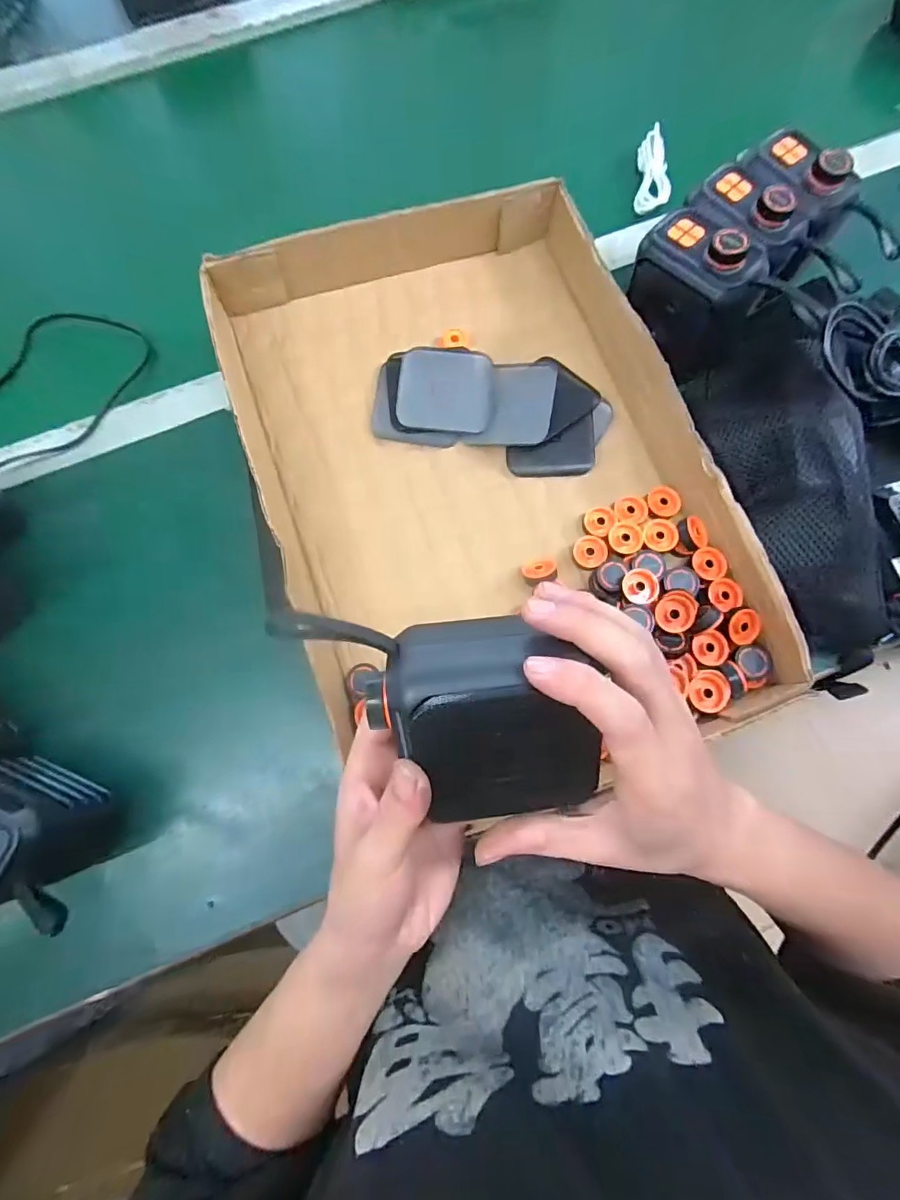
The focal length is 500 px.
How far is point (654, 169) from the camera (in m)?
0.479
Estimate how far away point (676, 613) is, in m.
0.356
